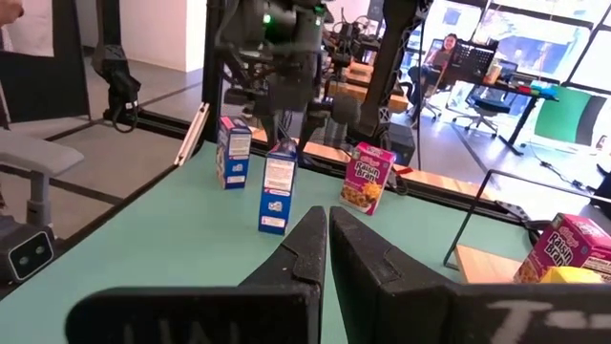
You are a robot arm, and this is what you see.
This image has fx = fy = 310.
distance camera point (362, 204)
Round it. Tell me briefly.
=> Roughly 2 feet.
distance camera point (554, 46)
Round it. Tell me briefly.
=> Looks like 12 feet.
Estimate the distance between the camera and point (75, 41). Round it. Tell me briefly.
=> 8 feet from the camera.
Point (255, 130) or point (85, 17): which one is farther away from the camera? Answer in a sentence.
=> The farther one is point (85, 17).
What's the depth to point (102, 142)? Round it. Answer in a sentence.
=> I'd say 8 feet.
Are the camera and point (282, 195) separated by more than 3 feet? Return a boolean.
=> False
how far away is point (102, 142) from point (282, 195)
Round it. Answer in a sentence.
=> The distance is about 8 feet.
